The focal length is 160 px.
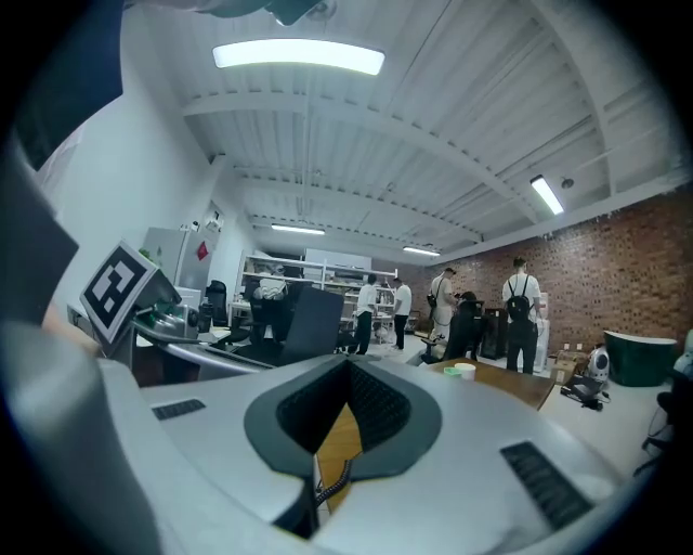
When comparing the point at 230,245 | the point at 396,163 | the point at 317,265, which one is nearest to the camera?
the point at 396,163

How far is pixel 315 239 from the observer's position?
3982 millimetres

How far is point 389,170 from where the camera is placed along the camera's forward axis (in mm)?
2038

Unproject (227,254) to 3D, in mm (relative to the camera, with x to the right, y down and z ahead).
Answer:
(-2228, -387, 2697)

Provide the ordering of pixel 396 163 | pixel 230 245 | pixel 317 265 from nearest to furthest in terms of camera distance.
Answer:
pixel 396 163
pixel 230 245
pixel 317 265

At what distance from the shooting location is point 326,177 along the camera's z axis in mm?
2290

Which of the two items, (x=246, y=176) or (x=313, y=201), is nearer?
(x=246, y=176)

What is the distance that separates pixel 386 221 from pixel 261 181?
2.573m

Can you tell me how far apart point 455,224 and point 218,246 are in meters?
4.528

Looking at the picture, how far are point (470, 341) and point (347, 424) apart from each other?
151.0 centimetres

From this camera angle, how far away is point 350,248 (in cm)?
410.5

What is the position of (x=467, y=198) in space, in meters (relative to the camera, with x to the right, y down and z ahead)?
(2.085, -1.301, 2.285)

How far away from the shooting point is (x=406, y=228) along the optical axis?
3.624 m

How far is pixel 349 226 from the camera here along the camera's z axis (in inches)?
151.26

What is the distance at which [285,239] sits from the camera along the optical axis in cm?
386.7

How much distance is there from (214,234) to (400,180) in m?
2.812

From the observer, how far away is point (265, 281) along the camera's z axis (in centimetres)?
175.7

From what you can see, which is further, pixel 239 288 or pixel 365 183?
pixel 239 288

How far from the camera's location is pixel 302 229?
334.9 centimetres

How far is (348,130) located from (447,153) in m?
1.153

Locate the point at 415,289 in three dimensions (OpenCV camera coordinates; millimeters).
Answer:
(2031, 447, 4560)

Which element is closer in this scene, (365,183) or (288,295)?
(288,295)

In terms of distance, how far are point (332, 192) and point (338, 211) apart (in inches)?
26.06
